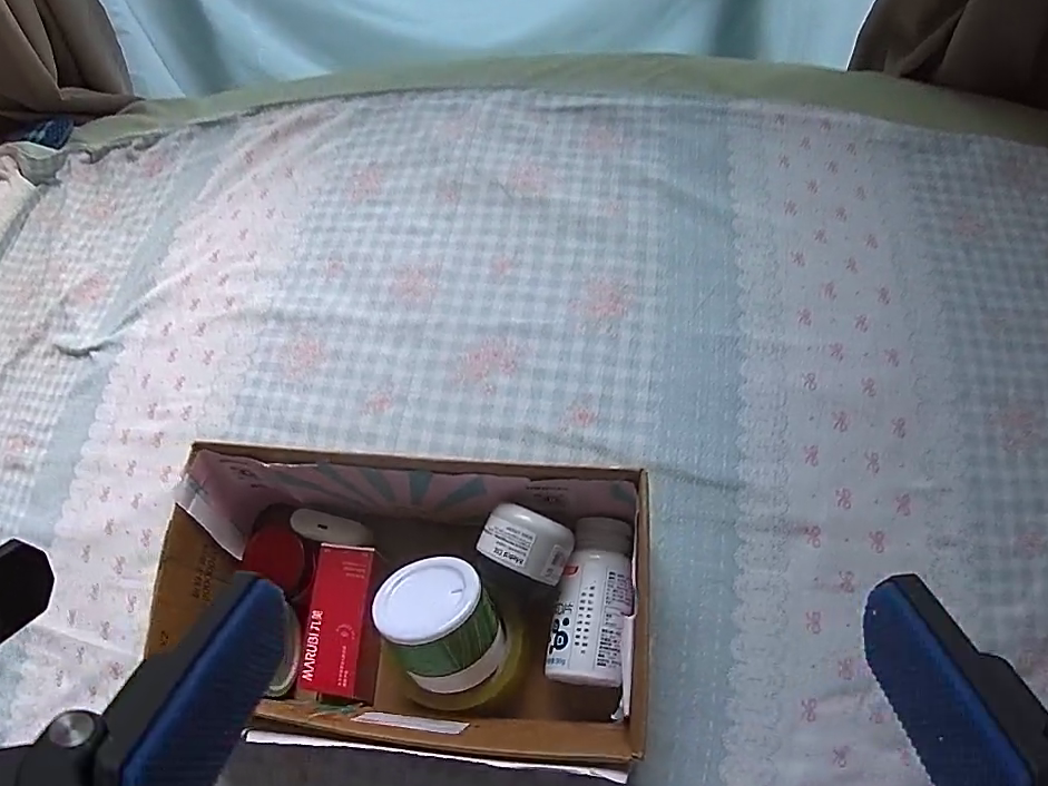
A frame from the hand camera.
the white bottle_width - 0.048 metres
which nearer the open cardboard box or the white lid - The open cardboard box
the white bottle distance to camera - 0.398 metres
the white bottle at x=594, y=616 / the open cardboard box at x=458, y=739 distance - 0.112 metres
nearer item, the red carton vs the white-lidded green jar - The white-lidded green jar
